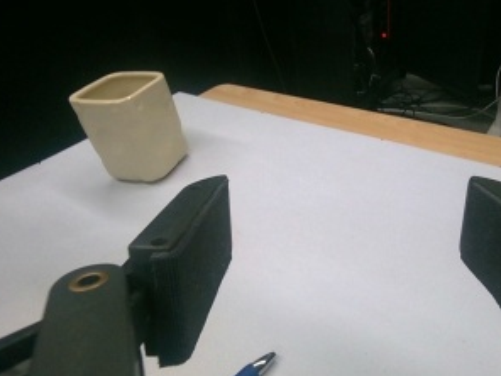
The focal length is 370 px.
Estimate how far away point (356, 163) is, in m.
0.432
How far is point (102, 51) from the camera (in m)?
1.150
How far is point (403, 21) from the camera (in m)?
2.049
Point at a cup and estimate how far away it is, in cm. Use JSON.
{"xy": [129, 126], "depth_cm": 38.8}
